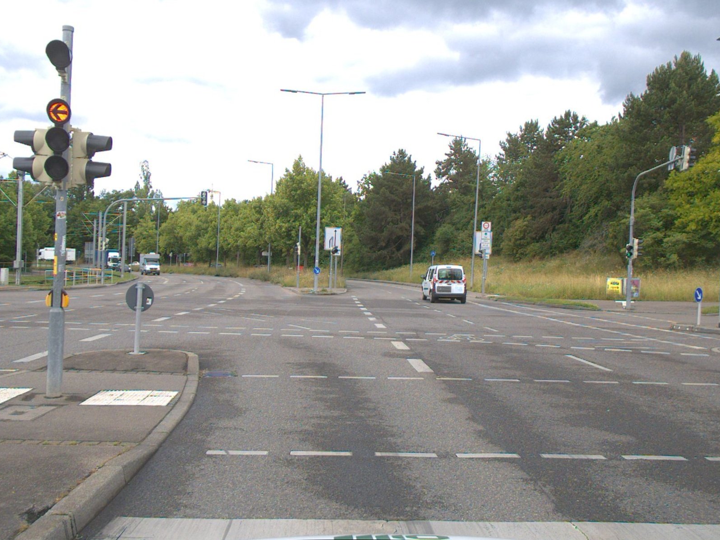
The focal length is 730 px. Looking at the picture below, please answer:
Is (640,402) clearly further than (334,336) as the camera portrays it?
No

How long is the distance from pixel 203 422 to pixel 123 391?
68.6 inches

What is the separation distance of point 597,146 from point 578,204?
18.0 ft

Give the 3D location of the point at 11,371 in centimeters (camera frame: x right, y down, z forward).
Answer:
(-482, 133, 1000)

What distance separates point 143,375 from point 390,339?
267 inches

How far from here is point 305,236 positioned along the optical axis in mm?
63901

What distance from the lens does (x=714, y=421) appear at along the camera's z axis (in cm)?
751

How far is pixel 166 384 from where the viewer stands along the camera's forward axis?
29.4 ft

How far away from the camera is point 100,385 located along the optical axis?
878 centimetres

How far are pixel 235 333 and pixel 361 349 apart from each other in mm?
3907

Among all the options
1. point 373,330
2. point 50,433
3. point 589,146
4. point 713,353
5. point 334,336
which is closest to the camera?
point 50,433

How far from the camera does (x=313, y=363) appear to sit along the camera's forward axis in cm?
1133

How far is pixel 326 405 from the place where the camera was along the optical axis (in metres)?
8.05

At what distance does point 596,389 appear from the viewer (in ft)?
31.0

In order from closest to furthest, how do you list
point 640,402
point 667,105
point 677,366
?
1. point 640,402
2. point 677,366
3. point 667,105

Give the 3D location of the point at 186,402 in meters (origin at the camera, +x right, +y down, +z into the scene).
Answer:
(-1.89, 1.37, 7.90)

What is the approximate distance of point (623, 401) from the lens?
8.67m

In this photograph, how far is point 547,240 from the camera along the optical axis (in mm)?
68689

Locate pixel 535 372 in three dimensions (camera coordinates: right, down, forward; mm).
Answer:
(2663, 1483, 11069)

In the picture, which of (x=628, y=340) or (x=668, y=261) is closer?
(x=628, y=340)

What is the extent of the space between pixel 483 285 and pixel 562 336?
36.0m

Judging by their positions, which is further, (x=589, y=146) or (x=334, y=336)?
(x=589, y=146)

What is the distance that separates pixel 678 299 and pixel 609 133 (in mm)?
31762
